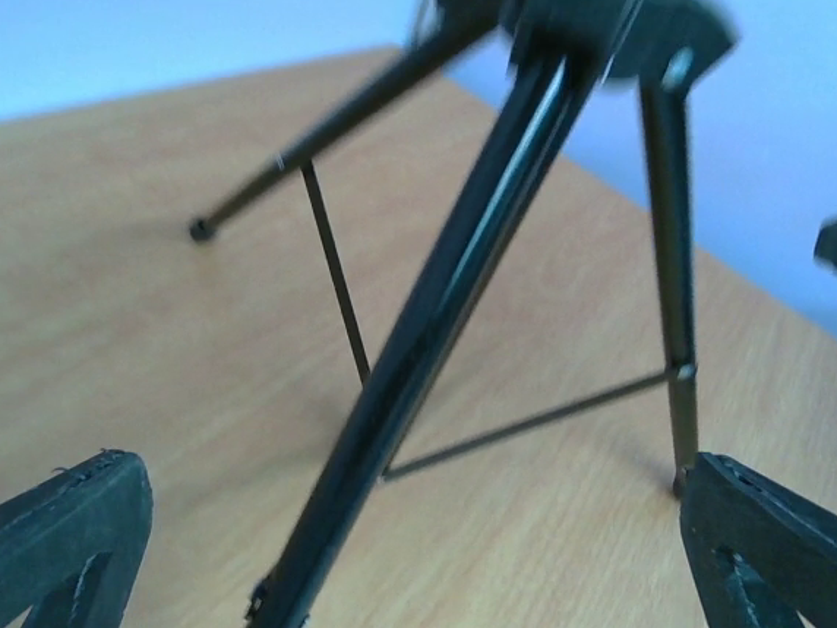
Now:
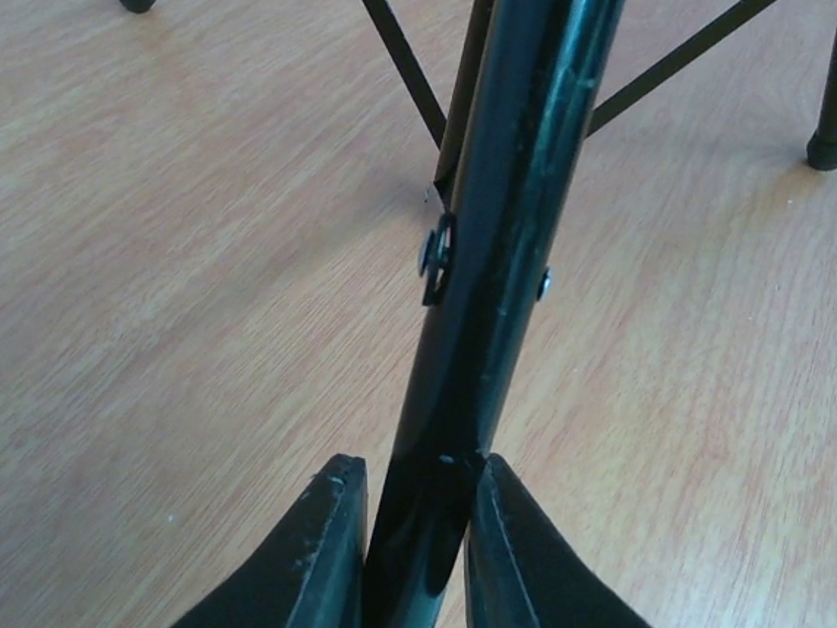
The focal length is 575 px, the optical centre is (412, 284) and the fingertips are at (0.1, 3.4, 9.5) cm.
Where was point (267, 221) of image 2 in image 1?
[250, 414]
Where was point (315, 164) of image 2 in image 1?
[298, 372]
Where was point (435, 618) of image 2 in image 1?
out of view
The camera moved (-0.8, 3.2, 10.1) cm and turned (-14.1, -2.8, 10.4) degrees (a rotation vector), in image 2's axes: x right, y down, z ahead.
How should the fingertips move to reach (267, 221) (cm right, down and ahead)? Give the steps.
Same point in image 1: (250, 414)
Lens distortion: small
Without the rotation = (250, 414) rotated by (14.1, 2.8, -10.4) degrees = (297, 294)
Parallax in y = 294 − 221 = 73 px
Pixels from centre = 294 − 284 = 10 px
Depth = (focal length × move down − pixels from centre × move ahead) ÷ parallax = (575 × 3.2 − 10 × 10.1) ÷ 73 = (1840 − 101) ÷ 73 = 1739 ÷ 73 = 23.8 cm
Right of the camera = (x − centre x) × depth ÷ focal length = (267 − 412) × 23.8 ÷ 575 = -6.0 cm
Down from the camera = (y − centre y) × depth ÷ focal length = (221 − 284) × 23.8 ÷ 575 = -2.6 cm
From the fingertips = (right, down, depth) − fingertips = (-6.0, -2.6, 23.8) − (0.1, 3.4, 9.5) = (-6.1, -6.0, 14.3) cm
Between the fingers? no
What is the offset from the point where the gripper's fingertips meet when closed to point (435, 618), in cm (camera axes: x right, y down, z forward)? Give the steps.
Same point in image 1: out of view, so can't triangulate
Depth ≈ 8.9 cm
Right of the camera = (x − centre x) × depth ÷ focal length = (435 − 412) × 8.9 ÷ 575 = 0.4 cm
Down from the camera = (y − centre y) × depth ÷ focal length = (618 − 284) × 8.9 ÷ 575 = 5.2 cm
From the fingertips = (right, down, depth) − fingertips = (0.4, 5.2, 8.9) − (0.1, 3.4, 9.5) = (0.3, 1.8, -0.6) cm
Between the fingers? maybe
